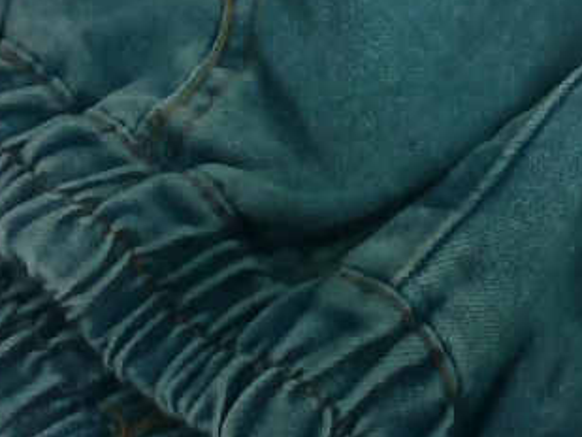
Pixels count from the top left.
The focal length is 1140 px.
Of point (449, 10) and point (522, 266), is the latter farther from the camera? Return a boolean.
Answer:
false
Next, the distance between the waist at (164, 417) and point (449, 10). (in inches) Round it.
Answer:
5 inches
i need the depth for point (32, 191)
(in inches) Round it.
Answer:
9 inches
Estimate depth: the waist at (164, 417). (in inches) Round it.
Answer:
9 inches
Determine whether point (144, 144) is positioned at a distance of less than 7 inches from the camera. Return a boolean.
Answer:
false
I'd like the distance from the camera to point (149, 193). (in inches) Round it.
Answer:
9 inches
